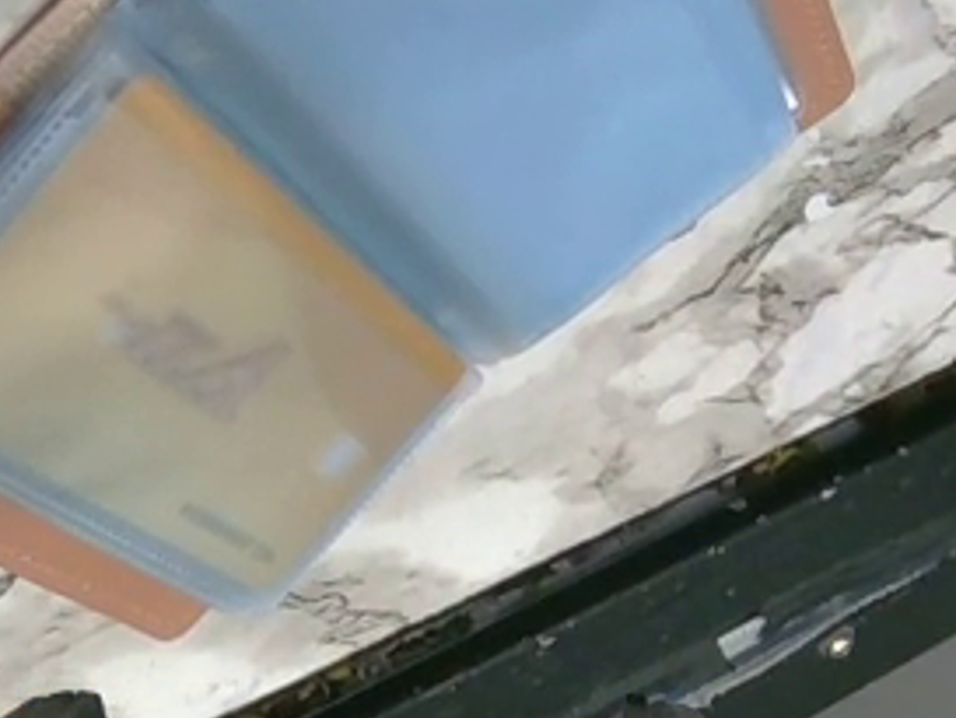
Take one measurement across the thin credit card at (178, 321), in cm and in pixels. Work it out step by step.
Physical size ≈ 6.0 cm
Edges: (23, 499), (289, 197)
Size in pixels = √((289 - 23)² + (499 - 197)²) = 402 px
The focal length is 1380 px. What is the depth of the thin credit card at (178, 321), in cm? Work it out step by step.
Distance from the camera = focal length × physical size / size in pixels = 1380 × 6.0 / 402 = 20.6 cm
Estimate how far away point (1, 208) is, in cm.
17.5
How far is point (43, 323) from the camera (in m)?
0.188
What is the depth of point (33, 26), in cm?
17.1
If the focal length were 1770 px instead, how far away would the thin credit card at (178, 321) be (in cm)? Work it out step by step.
Distance from the camera = focal length × physical size / size in pixels = 1770 × 6.0 / 402 = 26.4 cm
